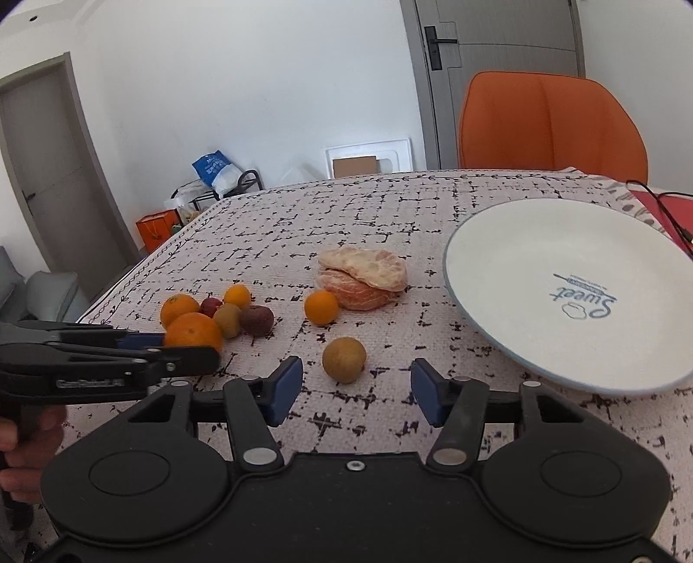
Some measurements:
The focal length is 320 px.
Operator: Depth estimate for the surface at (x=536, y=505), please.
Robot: roughly 38 mm
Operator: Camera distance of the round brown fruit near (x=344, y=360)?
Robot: roughly 180 mm
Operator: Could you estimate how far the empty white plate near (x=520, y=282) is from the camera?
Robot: roughly 217 mm
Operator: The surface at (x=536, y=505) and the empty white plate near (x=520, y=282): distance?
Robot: roughly 205 mm
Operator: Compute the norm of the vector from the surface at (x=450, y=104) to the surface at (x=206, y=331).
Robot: roughly 1585 mm
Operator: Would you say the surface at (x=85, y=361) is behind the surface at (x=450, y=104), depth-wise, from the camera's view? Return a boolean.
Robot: false
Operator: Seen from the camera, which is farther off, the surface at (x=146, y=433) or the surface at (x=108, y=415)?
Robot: the surface at (x=108, y=415)
